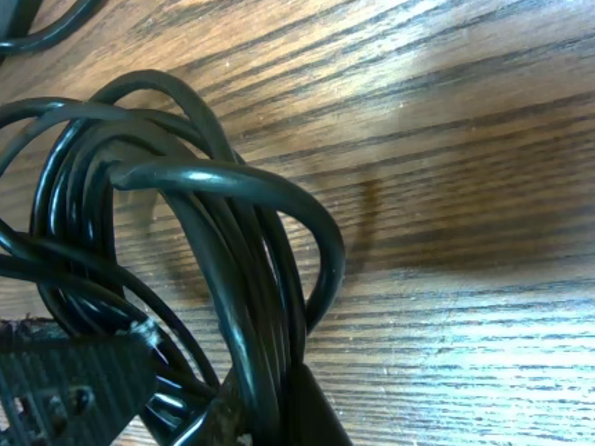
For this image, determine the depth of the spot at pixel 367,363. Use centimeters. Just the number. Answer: 12.5
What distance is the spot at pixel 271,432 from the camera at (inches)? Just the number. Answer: 2.6
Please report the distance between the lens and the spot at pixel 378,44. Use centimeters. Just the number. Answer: 9.9
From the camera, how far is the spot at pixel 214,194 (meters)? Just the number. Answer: 0.074
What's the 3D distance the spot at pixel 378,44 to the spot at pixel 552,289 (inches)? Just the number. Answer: 2.6
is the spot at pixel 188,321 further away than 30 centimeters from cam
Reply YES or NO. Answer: NO
